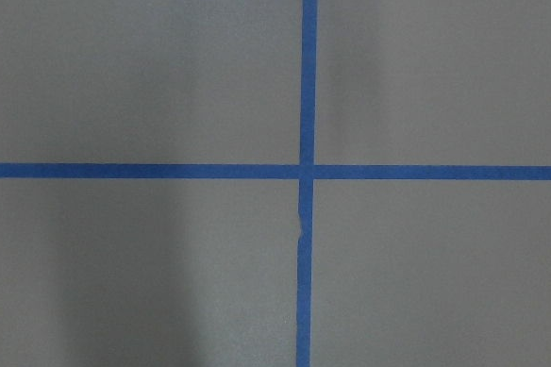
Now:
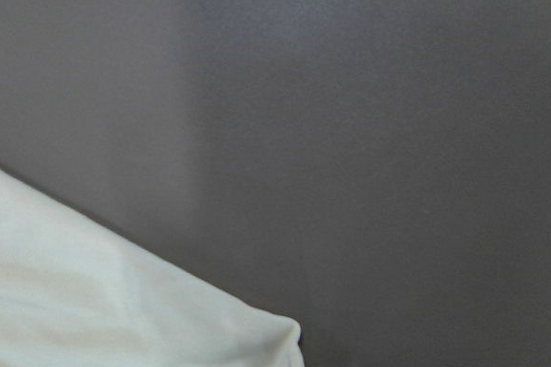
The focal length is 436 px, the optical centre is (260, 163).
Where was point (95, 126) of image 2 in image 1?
out of view
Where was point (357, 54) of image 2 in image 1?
[117, 300]
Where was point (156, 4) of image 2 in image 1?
[7, 252]
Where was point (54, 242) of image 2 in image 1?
out of view
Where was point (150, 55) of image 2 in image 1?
[0, 280]
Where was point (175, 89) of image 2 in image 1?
[12, 301]
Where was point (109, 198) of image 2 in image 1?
out of view
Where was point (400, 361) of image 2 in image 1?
out of view
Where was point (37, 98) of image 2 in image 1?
out of view
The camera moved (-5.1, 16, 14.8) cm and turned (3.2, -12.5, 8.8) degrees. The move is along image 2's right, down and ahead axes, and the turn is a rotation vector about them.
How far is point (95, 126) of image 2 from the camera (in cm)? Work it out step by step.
Match in image 1: out of view, so can't triangulate
Depth: about 17.7 cm
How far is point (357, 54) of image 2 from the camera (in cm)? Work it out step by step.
Match in image 1: (117, 300)
Lens distortion: small
With the camera's turn undone = (117, 300) rotated by (-3.2, 12.5, -8.8) degrees = (238, 334)
Parallax in y = 334 - 54 = 280 px
Pixels from centre = 334 - 163 = 171 px
Depth = (focal length * move down - pixels from centre * move ahead) / parallax = (436 * 16 - 171 * 14.8) / 280 = (6976 - 2530.8) / 280 = 4445.2 / 280 = 15.9 cm
